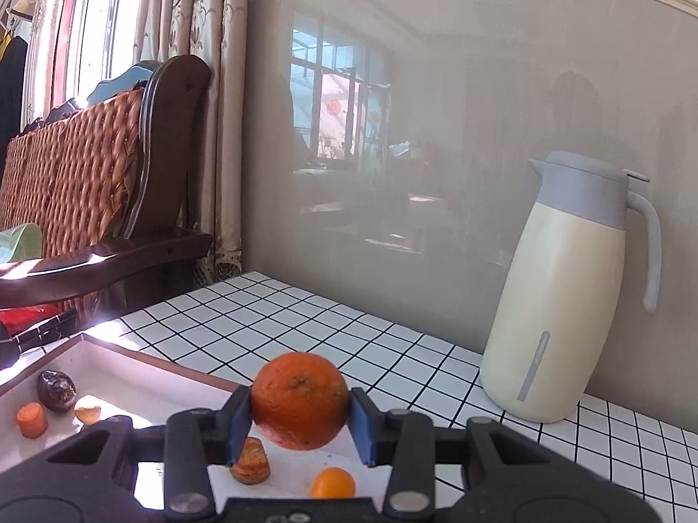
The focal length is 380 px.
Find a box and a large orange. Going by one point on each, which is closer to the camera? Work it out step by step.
Box: at (117, 361), depth ≈ 34.0 cm
Large orange: at (299, 401), depth ≈ 11.9 cm
Depths: 11.9 < 34.0
Closer: large orange
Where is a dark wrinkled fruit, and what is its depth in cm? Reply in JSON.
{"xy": [56, 391], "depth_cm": 28.5}
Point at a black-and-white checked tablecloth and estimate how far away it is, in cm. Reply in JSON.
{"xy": [310, 322], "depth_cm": 51.2}
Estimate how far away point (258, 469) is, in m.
0.254
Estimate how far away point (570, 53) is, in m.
0.287
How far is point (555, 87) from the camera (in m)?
0.318
